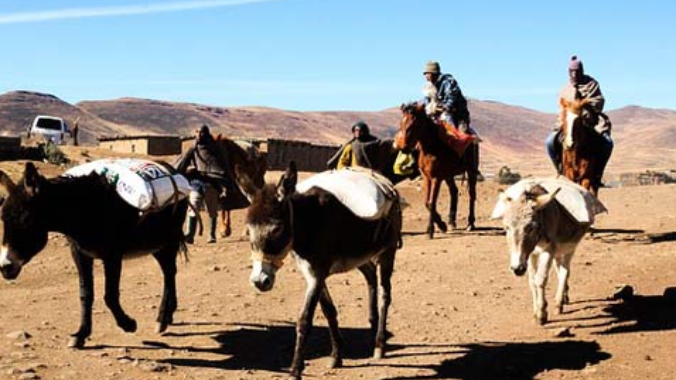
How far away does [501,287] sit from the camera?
41.4ft

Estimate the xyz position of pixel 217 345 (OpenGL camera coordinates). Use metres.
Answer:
(-1.25, -1.61, -9.75)

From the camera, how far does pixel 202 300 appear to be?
1192 centimetres

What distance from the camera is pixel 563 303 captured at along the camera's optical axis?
1121 centimetres

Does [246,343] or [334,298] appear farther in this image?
[334,298]

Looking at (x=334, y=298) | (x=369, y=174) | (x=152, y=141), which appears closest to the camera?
(x=369, y=174)

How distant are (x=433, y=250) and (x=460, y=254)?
726 millimetres

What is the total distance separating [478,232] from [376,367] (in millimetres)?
9411

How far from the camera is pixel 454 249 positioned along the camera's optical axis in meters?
15.6

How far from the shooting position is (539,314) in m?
10.4

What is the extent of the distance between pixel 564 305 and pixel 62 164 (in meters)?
23.0

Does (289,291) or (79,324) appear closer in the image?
(79,324)

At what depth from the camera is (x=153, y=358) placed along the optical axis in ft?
29.9

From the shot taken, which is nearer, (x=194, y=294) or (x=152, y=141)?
(x=194, y=294)

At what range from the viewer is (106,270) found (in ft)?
31.5

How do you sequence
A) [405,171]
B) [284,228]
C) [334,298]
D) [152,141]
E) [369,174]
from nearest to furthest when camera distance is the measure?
[284,228] → [369,174] → [334,298] → [405,171] → [152,141]

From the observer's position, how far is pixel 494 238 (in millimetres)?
16940

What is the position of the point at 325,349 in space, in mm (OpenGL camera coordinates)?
(-127, -1649, -9774)

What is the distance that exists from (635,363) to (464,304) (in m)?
2.92

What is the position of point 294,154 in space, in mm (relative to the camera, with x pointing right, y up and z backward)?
(-1753, 1426, -38284)

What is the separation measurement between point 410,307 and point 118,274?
374 centimetres

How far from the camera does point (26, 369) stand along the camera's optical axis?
27.5 feet

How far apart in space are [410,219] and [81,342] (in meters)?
12.9
